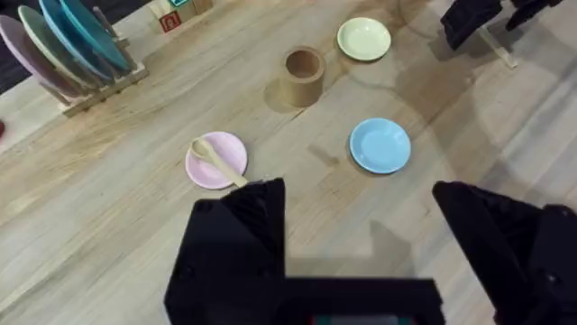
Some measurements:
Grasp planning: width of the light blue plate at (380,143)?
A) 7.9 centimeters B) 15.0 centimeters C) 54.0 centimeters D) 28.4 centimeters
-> A)
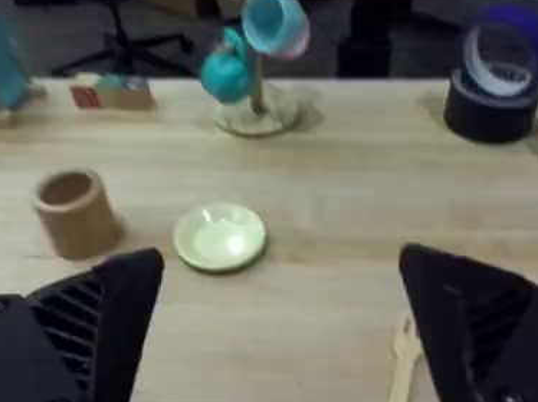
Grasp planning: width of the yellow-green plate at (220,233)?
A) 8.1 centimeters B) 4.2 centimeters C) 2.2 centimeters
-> A)
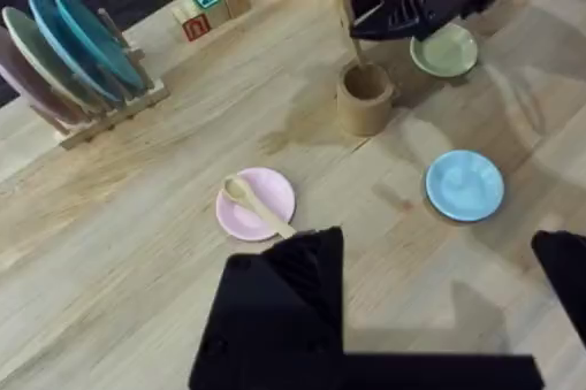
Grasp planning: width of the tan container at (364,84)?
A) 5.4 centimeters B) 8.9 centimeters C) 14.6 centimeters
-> A)
